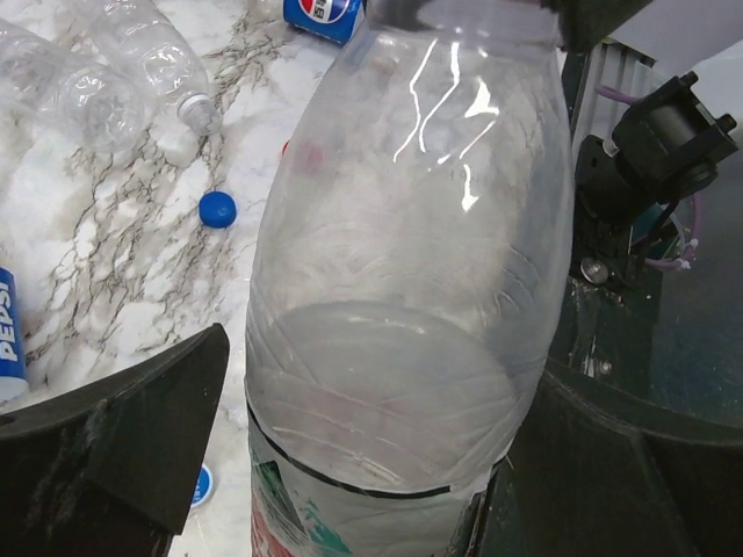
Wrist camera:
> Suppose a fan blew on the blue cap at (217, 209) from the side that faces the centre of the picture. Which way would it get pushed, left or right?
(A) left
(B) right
(A)
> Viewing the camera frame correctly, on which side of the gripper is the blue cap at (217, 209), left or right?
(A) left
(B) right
(A)
